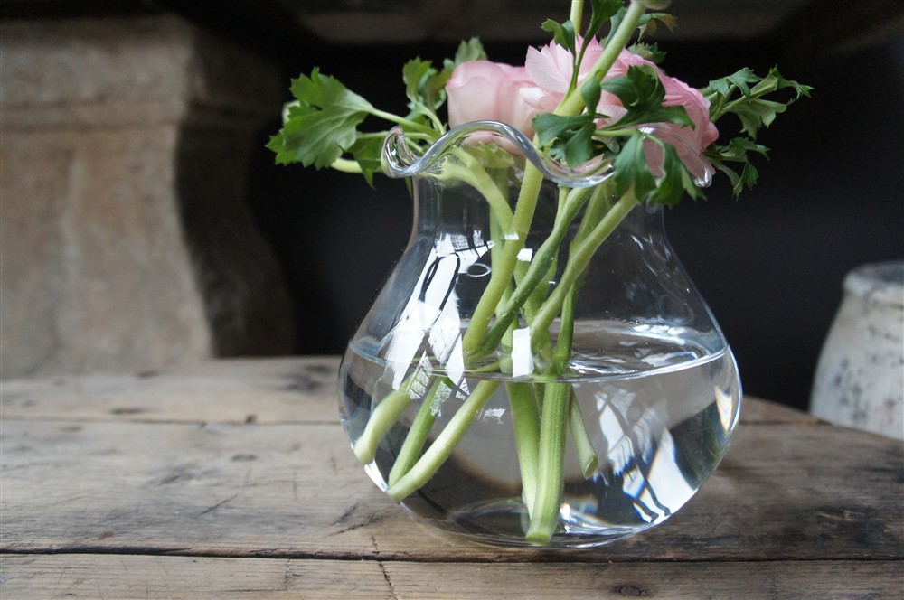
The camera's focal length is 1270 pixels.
1. How far is the thick green stem at (505, 260) from where the picture was taken?
44.1 cm.
2. Tell me how far into the scene the green flower stem at (553, 435) sits, measured from the camera.
43.8 cm.
3. Please estimate how far the thick green stem at (505, 260) lies from the pink ranunculus flower at (609, 106).
6.5 cm.
